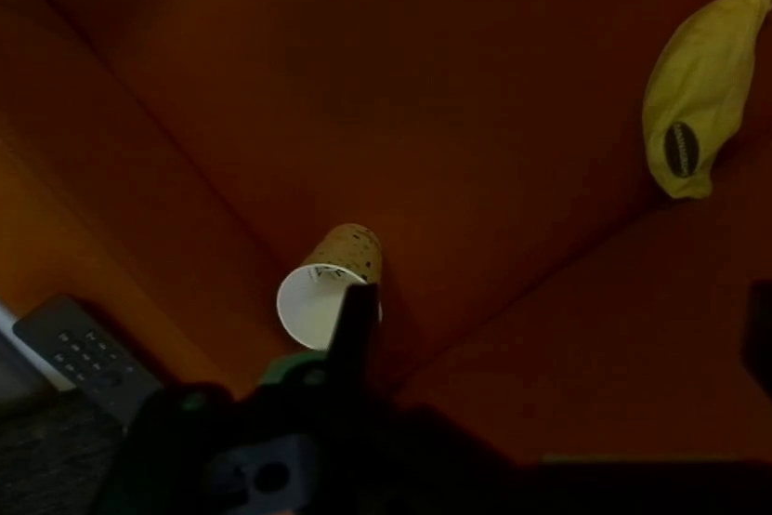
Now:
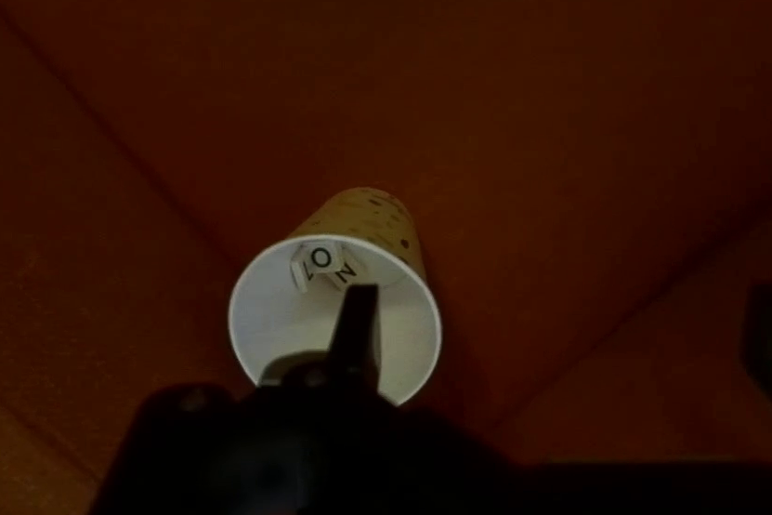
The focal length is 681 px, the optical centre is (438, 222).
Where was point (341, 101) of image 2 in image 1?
[341, 175]
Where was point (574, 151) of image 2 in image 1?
[477, 207]
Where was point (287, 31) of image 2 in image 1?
[312, 135]
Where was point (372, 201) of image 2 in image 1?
[355, 235]
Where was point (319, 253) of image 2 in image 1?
[322, 267]
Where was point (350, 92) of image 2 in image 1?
[347, 170]
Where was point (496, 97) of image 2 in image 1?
[431, 175]
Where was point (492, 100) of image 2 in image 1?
[429, 177]
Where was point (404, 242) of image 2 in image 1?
[368, 263]
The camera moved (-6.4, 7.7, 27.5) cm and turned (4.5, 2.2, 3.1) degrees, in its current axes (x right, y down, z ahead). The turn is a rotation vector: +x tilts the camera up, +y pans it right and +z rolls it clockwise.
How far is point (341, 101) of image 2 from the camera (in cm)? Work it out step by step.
Match in image 1: (341, 175)
Lens distortion: small
Corrected for the turn = (341, 175) rotated by (-4.5, -2.2, -3.1) degrees = (313, 234)
Parallax in y = 234 − 101 = 133 px
Pixels from centre = 234 − 222 = 12 px
Depth = (focal length × move down − pixels from centre × move ahead) / parallax = (681 × 7.7 − 12 × 27.5) / 133 = (5243.7 − 330) / 133 = 4913.7 / 133 = 36.9 cm
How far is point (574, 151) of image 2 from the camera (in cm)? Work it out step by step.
Match in image 1: (477, 207)
Lens distortion: small
Corrected for the turn = (477, 207) rotated by (-4.5, -2.2, -3.1) degrees = (451, 259)
Parallax in x = 451 − 574 = -123 px
Pixels from centre = 451 − 438 = 13 px
Depth = (focal length × move right − pixels from centre × move ahead) / parallax = (681 × (-6.4) − 13 × 27.5) / (-123) = (-4358.4 − 357.5) / (-123) = -4715.9 / (-123) = 38.3 cm
